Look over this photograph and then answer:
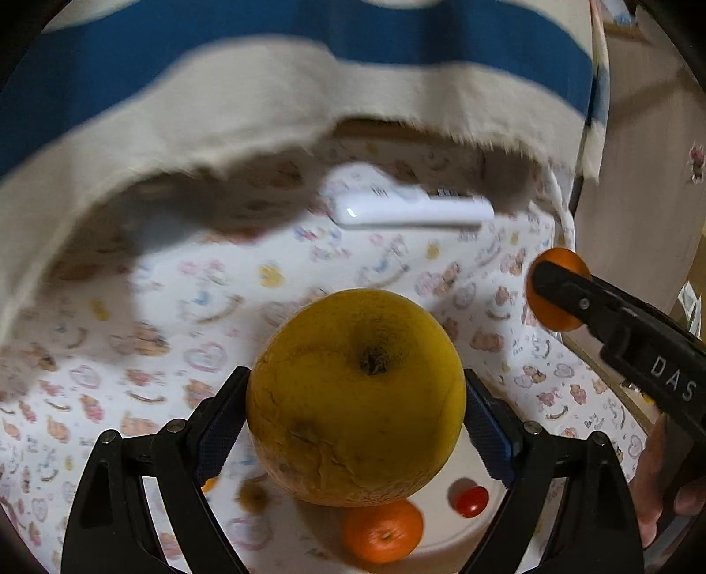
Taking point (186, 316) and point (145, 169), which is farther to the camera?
point (186, 316)

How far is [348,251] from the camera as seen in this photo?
18.9 cm

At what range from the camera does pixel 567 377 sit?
0.853 ft

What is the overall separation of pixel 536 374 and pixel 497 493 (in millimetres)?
194

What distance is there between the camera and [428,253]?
22.0 cm

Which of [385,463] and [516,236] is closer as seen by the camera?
[385,463]

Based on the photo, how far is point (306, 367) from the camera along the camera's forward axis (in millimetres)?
78

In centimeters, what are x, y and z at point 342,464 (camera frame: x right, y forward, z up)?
(-0.3, 6.6, -4.8)

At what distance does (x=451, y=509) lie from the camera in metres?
0.144

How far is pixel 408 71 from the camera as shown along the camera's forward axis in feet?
0.527

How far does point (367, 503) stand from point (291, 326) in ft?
0.220

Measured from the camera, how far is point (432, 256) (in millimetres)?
224

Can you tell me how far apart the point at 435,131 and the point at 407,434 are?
195mm

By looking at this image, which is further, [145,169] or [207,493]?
[207,493]

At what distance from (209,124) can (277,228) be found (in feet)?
0.336

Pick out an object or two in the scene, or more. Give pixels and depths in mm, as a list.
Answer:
- large yellow fruit [355,398]: 73 mm
- red cherry tomato [472,501]: 134 mm

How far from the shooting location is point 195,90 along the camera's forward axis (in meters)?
0.064

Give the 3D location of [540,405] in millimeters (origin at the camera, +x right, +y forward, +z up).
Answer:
(211, 231, -124)
